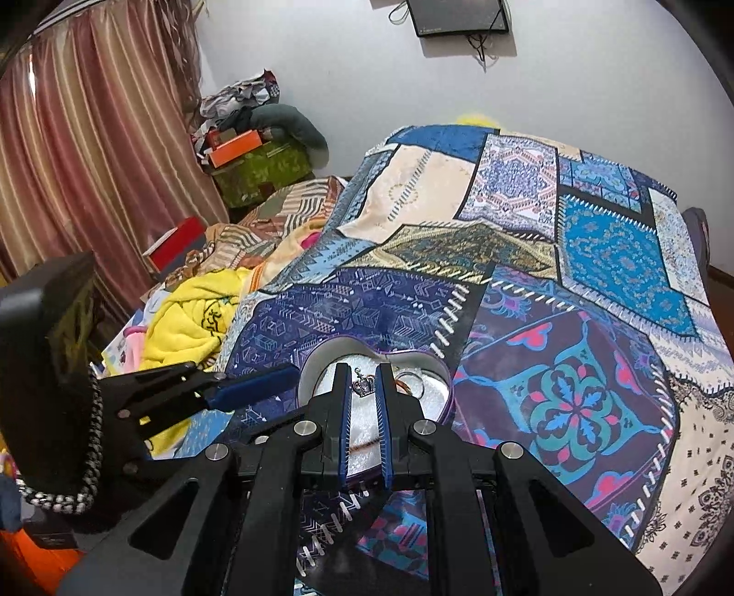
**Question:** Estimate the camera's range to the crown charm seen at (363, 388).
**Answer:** 17.6 centimetres

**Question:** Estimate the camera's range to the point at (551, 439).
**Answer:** 12.9 centimetres

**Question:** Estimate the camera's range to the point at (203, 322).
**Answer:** 42.3 centimetres

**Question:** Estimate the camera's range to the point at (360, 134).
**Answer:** 134.9 centimetres

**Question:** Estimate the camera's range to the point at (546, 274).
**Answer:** 23.8 centimetres

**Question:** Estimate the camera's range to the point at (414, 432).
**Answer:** 7.5 centimetres

